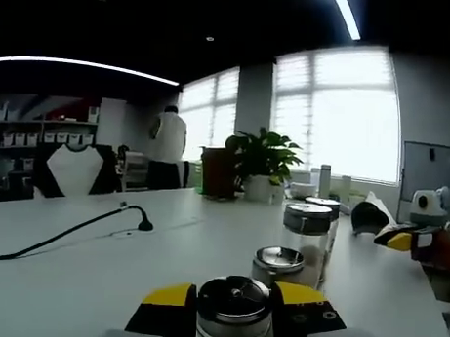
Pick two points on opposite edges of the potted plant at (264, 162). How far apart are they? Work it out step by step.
Real size ≈ 30.4 cm
Endpoints: (236, 171), (295, 153)
Apparent size = √((295 − 236)² + (171 − 153)²) = 62 px
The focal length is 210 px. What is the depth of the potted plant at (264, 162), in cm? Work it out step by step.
Distance = focal length × real size / apparent size = 210 × 30.4 / 62 = 103.0 cm
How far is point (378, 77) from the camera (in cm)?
175.7
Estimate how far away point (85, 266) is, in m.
0.243
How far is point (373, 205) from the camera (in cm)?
58.1
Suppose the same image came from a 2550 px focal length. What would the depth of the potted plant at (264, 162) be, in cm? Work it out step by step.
Distance = focal length × real size / apparent size = 2550 × 30.4 / 62 = 1250.3 cm
